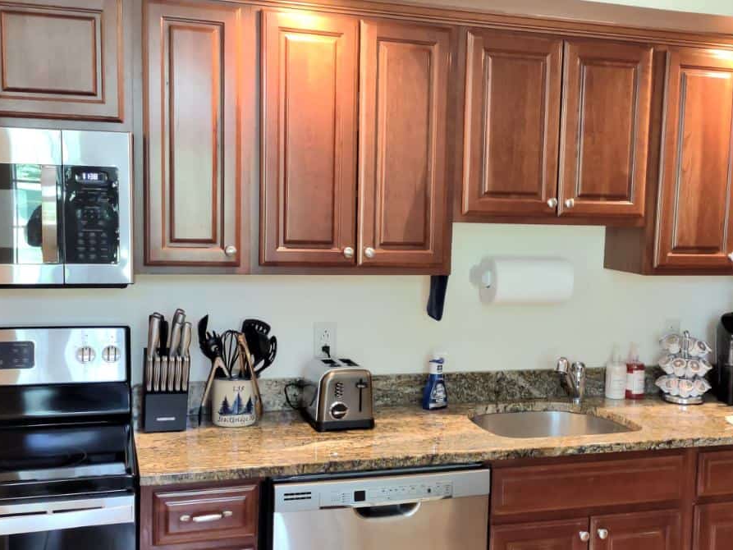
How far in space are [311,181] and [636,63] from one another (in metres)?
1.09

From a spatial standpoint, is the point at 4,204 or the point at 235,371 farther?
the point at 235,371

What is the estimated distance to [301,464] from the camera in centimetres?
236

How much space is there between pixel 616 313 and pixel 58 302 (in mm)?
1863

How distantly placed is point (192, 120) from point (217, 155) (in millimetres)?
113

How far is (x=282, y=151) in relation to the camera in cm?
258

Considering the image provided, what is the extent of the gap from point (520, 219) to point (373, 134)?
0.55 m

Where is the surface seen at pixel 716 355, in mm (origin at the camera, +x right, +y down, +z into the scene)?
(1307, 300, 3266)

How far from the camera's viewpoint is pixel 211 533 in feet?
7.72

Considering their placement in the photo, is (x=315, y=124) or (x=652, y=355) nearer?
(x=315, y=124)

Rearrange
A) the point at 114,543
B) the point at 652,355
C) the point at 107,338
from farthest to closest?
the point at 652,355 → the point at 107,338 → the point at 114,543

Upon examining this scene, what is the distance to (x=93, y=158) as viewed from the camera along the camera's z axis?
2406 mm

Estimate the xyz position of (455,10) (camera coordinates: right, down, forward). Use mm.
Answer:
(262, -775, 2638)

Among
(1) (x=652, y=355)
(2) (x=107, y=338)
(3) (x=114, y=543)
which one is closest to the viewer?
(3) (x=114, y=543)

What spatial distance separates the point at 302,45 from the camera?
2.57 m

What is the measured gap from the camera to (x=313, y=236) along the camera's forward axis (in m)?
2.63

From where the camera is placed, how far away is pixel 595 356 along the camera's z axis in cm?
322

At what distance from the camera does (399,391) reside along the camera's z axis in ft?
9.97

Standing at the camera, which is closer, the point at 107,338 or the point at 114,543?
the point at 114,543

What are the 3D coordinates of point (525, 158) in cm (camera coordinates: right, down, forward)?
(49, -36, 275)

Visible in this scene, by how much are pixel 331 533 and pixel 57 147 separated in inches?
47.5

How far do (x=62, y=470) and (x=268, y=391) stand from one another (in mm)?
781

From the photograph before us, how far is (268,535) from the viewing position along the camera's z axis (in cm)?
239
